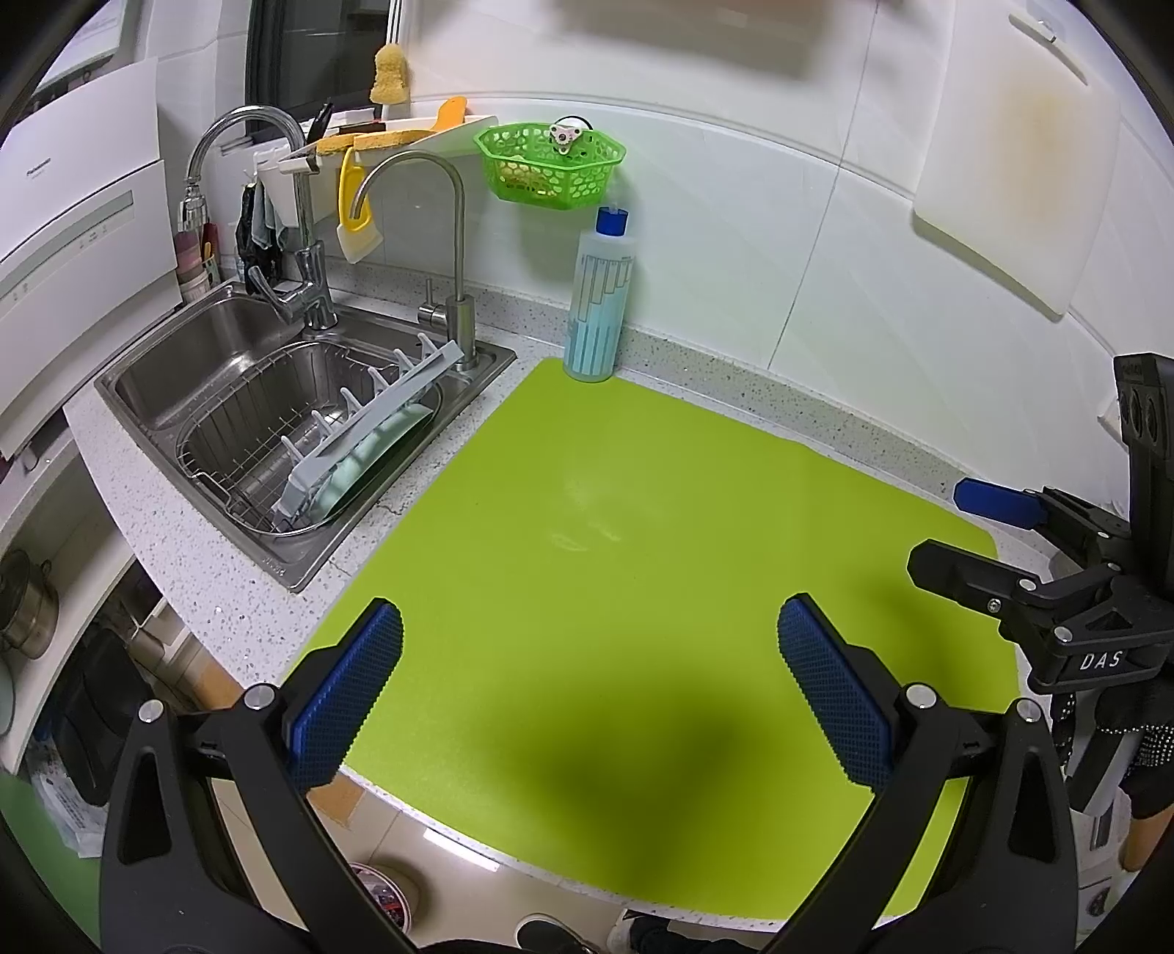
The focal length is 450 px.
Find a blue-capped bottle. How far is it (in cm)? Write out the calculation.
Location: (602, 301)
Opposite edges: (573, 290), (627, 299)
Span in the image = √((627 - 573)² + (299 - 290)²) = 55 px
Physical span ≈ 6.0 cm
Depth = focal length × physical span / span in the image = 450 × 6.0 / 55 = 49.1 cm
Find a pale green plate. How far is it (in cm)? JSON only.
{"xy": [374, 456], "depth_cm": 36.1}
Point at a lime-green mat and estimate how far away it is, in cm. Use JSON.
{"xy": [624, 557], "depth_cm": 38.0}
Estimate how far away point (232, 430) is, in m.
0.489
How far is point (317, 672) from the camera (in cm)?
7.2
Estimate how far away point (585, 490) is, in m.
0.426
